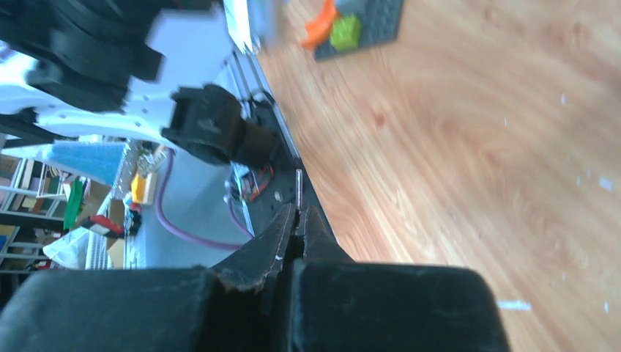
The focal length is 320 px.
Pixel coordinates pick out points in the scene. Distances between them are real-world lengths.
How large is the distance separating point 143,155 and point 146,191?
151 millimetres

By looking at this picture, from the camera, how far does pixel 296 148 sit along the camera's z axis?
440mm

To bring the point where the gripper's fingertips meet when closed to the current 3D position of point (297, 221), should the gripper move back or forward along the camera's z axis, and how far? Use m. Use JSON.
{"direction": "back", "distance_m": 0.032}

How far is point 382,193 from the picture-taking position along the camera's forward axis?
325 millimetres

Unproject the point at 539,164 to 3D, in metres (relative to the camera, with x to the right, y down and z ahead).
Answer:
(0.177, -0.007, 0.237)

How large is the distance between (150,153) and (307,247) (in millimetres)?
865

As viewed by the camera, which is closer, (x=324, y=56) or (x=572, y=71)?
(x=572, y=71)

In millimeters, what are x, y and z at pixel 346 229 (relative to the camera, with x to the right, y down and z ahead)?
(43, 60, 344)

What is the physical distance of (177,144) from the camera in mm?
372

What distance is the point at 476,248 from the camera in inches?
9.92

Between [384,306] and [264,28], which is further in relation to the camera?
[264,28]

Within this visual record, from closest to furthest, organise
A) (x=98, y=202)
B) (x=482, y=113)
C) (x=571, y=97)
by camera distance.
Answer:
(x=571, y=97), (x=482, y=113), (x=98, y=202)

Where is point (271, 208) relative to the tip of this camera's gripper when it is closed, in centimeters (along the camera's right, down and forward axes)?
(-4.3, 2.9, 28.1)

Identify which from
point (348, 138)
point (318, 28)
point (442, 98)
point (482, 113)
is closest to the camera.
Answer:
point (482, 113)

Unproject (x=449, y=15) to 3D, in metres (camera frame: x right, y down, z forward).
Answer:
(0.149, -0.166, 0.327)

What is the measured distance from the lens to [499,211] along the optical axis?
24.7 centimetres

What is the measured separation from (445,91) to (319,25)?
0.689ft

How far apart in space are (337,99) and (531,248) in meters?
0.266

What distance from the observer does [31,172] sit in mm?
3390

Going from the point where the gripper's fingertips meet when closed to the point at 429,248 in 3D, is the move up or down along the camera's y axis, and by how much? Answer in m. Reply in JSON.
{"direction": "down", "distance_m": 0.047}

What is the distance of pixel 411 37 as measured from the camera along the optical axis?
35.2 centimetres

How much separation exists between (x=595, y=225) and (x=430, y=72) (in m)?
0.192

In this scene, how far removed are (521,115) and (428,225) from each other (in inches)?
4.65

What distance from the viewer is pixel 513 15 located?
28.1 centimetres

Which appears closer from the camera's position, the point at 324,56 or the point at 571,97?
the point at 571,97

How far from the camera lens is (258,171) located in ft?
1.530

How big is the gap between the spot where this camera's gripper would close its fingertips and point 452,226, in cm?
17.9
